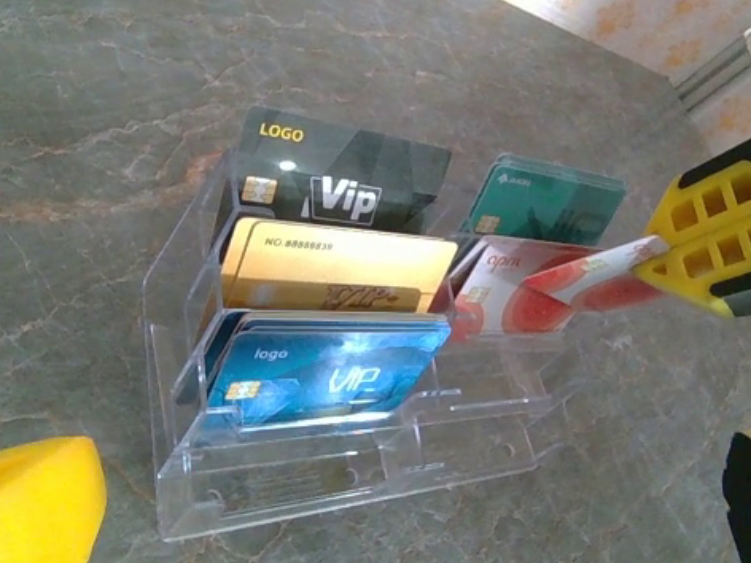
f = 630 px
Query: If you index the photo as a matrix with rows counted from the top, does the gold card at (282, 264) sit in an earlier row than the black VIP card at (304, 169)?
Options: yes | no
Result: no
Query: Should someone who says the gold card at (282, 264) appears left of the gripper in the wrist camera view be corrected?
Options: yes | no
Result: no
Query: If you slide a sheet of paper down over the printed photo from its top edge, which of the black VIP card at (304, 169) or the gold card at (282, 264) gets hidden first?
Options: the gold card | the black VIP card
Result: the black VIP card
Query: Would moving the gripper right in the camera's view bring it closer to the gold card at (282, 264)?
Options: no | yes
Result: no
